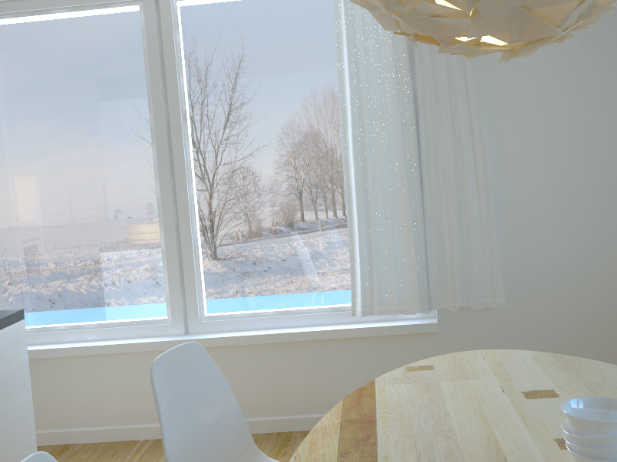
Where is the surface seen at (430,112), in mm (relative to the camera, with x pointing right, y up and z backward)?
(625, 610, -3442)

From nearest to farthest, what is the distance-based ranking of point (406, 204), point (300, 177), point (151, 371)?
point (151, 371), point (406, 204), point (300, 177)

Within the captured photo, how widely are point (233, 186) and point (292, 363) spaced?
3.31ft

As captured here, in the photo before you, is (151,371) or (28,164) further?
(28,164)

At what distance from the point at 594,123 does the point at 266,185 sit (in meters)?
1.75

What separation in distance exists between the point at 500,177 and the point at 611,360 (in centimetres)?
111

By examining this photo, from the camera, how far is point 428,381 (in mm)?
2108

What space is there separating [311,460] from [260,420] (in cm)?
218

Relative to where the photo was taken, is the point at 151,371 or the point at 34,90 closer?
the point at 151,371

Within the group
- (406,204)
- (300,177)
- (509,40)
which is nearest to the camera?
(509,40)

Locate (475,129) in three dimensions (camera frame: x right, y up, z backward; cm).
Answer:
(85, 52, -342)

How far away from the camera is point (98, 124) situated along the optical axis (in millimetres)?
3758

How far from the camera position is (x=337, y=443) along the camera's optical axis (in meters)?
1.72

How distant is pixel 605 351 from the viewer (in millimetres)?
3554

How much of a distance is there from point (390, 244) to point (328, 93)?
888mm

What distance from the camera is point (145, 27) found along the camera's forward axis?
12.0ft

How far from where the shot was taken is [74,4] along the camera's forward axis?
3666 millimetres

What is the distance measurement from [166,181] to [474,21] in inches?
111

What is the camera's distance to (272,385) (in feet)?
12.2

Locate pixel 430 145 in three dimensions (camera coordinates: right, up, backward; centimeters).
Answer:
(63, 44, -345)

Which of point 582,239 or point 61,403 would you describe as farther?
point 61,403

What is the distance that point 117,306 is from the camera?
12.6 ft

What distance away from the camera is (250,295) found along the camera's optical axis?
3782 mm
